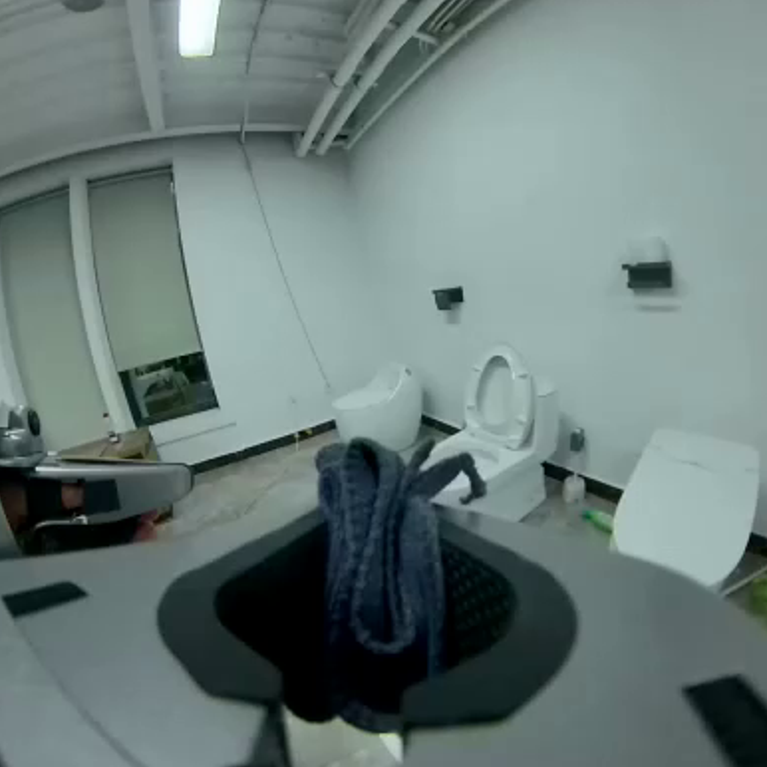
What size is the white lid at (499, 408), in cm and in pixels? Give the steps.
Real size ~ 44.1 cm
Edges: (499, 346), (499, 444)
Size in pixels = 444 - 346 = 98 px
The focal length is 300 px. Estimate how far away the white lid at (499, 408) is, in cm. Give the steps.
Distance = focal length * real size / size in pixels = 300 * 44.1 / 98 = 135.0 cm
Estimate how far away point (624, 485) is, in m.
1.096
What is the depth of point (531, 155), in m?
1.152
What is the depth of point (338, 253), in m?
2.633
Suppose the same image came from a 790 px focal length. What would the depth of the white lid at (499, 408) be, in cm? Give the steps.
Distance = focal length * real size / size in pixels = 790 * 44.1 / 98 = 355.5 cm
